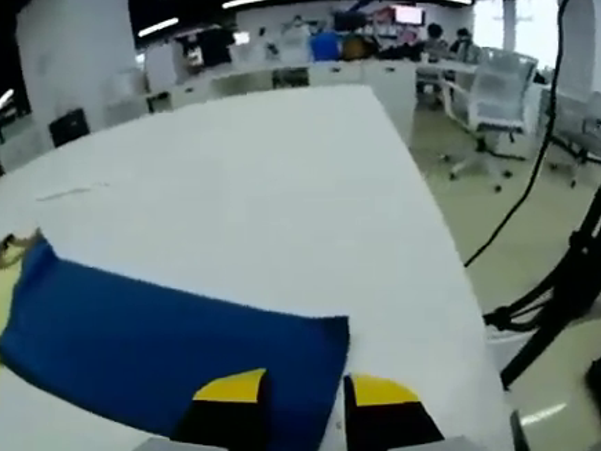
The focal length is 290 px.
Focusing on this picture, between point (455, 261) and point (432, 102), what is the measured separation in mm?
4380

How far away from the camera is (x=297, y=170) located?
34.3 cm

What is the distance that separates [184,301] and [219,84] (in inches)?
98.44

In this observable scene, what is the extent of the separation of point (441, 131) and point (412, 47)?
3.430 ft

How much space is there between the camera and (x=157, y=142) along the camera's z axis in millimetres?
563

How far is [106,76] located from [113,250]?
3221mm

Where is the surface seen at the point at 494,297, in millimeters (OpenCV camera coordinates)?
(819, 290, 1013)

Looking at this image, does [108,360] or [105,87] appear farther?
[105,87]

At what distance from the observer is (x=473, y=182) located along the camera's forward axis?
174.7 cm

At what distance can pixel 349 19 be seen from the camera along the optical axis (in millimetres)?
4964

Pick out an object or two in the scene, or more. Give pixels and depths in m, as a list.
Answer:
- blue sleeve (163, 335): 0.163 m

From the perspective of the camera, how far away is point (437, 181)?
180.0 cm

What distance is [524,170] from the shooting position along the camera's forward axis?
1.867 metres

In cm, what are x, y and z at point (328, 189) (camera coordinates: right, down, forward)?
(2.9, -3.7, 29.6)

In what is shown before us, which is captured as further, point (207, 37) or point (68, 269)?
point (207, 37)

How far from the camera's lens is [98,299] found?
19.4 centimetres

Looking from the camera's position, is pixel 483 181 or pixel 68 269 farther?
pixel 483 181

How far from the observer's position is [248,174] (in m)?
0.352
